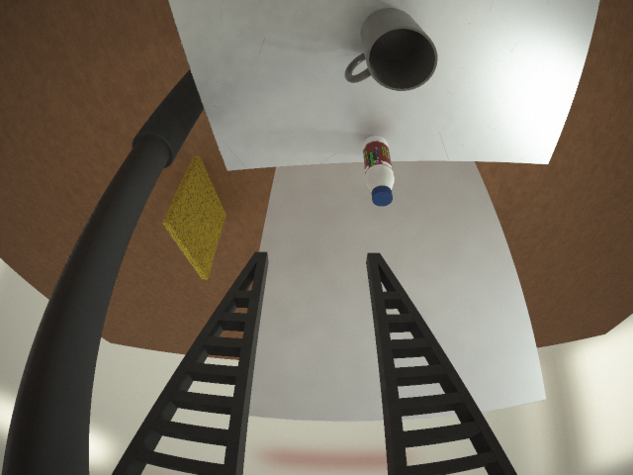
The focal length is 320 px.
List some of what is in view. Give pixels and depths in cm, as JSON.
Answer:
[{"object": "mug", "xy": [394, 51], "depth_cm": 39.1}, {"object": "bottle", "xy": [378, 169], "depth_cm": 46.1}]

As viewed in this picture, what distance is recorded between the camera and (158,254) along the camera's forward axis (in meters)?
2.373

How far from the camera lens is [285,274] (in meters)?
0.776

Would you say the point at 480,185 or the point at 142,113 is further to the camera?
the point at 142,113

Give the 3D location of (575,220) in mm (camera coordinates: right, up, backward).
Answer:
(1847, 124, -1785)

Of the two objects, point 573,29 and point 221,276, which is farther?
point 221,276

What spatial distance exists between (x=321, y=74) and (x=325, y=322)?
1.624 ft

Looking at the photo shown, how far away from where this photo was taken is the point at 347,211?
2.888 feet

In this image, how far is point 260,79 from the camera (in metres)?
0.442

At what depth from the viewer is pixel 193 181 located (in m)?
1.517

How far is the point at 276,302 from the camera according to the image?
732 mm

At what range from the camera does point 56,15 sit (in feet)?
2.878

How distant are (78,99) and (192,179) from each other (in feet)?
2.638

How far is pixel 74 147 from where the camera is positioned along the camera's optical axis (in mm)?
1513

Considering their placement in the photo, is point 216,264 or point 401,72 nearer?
point 401,72

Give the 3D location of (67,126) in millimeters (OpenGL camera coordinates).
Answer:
(-1424, 637, -1385)

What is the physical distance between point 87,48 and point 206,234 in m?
1.152

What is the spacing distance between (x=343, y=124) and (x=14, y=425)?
0.556 meters
